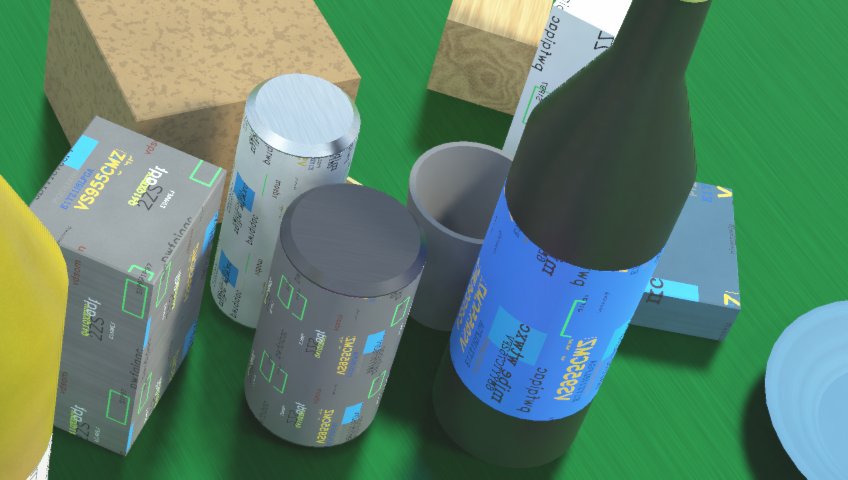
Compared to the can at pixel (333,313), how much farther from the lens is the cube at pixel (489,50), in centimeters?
~23.0 centimeters
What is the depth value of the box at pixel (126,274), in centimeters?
~78.0 centimeters
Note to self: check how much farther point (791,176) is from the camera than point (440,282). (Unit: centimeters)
~16.6 centimeters
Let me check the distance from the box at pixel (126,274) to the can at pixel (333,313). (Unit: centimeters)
~9.4 centimeters
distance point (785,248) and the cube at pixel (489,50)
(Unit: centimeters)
~19.9 centimeters
